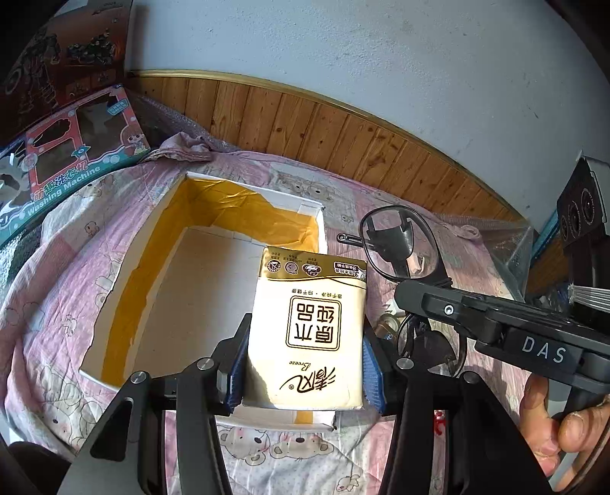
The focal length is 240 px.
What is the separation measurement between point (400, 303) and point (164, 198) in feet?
0.98

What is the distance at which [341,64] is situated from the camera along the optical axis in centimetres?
44.0

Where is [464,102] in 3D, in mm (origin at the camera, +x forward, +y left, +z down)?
(454, -469, -458)

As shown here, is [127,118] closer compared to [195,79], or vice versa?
[127,118]

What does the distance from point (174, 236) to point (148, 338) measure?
0.553 feet

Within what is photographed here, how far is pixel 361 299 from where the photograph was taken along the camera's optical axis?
103 mm

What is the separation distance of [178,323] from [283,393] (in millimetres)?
264

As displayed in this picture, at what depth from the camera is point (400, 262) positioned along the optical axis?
0.15 m

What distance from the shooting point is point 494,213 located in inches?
28.50

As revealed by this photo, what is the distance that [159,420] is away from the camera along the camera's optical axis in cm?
5.6

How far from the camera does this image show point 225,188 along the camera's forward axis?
332 millimetres

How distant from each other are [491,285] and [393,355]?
33.08 inches

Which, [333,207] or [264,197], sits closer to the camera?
[264,197]

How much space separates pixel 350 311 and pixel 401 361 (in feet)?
0.11

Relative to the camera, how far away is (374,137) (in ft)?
1.93

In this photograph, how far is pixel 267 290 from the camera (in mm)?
99

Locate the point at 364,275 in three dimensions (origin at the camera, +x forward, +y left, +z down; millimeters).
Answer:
(109, -28, 8)

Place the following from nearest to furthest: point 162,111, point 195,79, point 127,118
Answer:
point 127,118 < point 195,79 < point 162,111

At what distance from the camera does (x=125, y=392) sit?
0.05 m

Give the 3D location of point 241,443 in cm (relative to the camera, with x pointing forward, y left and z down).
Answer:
(20.9, 7.6, 22.4)

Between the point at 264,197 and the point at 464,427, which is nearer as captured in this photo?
the point at 464,427

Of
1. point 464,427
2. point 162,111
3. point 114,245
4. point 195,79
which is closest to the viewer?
point 464,427

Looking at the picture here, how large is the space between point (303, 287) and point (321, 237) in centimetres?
21.5
